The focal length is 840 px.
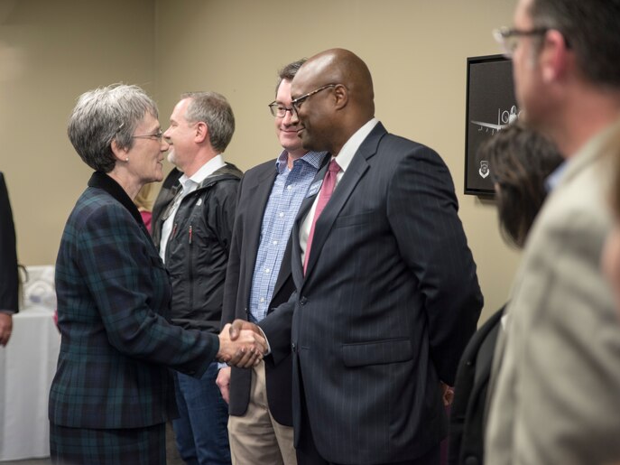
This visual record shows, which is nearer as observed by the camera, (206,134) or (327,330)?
(327,330)

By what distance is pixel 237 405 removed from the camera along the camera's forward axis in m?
2.71

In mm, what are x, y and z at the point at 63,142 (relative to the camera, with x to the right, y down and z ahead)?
(-1627, -596, 5494)

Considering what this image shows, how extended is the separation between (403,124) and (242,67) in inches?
65.6

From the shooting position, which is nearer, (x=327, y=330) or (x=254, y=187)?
(x=327, y=330)

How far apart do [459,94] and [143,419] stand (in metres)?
1.85

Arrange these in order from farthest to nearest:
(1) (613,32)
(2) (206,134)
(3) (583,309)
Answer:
(2) (206,134) > (1) (613,32) > (3) (583,309)

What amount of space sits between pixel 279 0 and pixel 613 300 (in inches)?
161

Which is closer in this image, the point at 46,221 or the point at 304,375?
the point at 304,375

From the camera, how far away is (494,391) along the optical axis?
101 centimetres

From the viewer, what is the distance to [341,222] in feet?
6.94

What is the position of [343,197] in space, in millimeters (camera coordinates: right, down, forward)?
(85, -90, 2143)

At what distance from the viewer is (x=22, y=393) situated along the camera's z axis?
440 cm

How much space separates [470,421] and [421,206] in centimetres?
72

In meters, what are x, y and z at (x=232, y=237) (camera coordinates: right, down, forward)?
(-0.27, 0.02, 2.88)

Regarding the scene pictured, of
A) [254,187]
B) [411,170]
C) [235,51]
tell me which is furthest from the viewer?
[235,51]

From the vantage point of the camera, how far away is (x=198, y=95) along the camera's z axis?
12.2 feet

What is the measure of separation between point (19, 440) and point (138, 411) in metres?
2.53

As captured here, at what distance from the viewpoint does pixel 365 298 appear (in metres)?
2.08

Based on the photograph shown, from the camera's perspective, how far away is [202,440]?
3400mm

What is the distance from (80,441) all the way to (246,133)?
119 inches

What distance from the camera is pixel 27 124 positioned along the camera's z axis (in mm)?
5342

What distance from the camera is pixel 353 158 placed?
220cm
